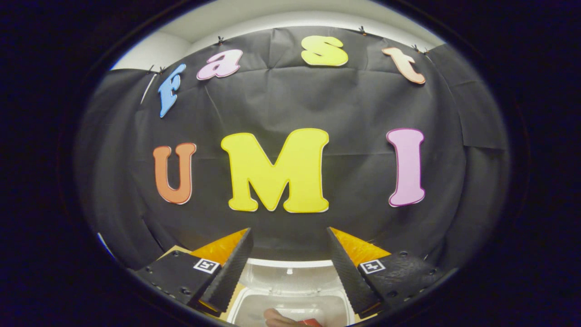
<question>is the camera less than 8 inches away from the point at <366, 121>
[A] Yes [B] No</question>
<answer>[B] No</answer>
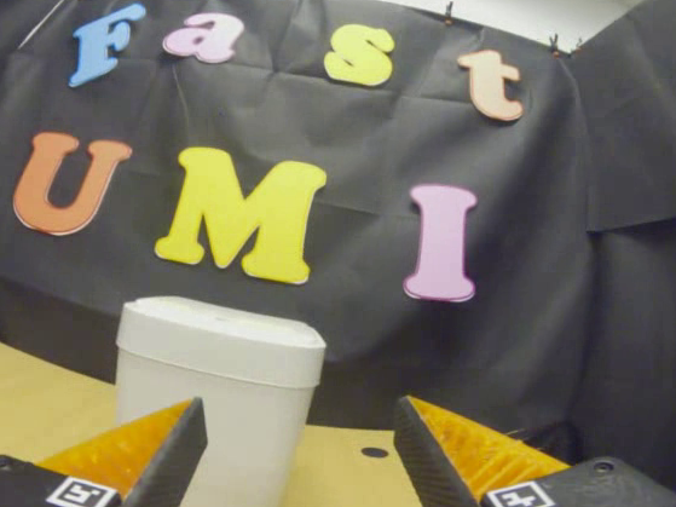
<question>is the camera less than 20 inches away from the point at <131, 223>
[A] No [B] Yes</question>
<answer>[A] No</answer>
